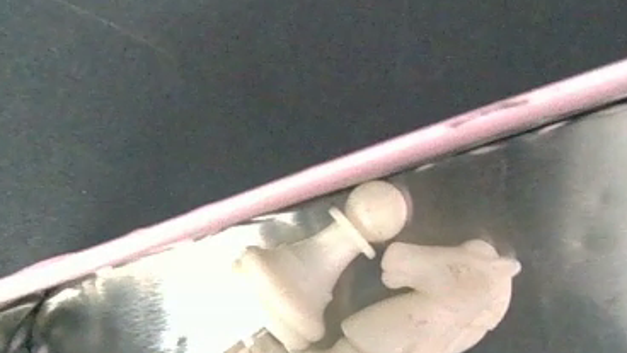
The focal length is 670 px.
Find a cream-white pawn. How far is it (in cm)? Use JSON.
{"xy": [293, 275], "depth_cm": 8.5}
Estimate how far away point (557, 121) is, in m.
0.088
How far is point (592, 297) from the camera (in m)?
0.091
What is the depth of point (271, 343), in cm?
8.5
